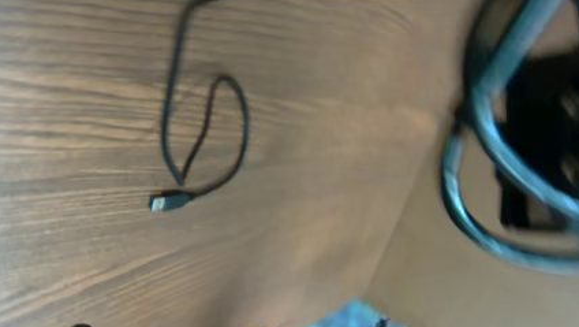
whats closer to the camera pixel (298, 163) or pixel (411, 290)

pixel (298, 163)

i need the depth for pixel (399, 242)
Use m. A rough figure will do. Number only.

0.98

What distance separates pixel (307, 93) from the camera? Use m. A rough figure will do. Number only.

0.50

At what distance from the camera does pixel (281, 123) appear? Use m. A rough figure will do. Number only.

0.48

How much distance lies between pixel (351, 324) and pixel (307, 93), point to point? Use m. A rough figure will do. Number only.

0.74

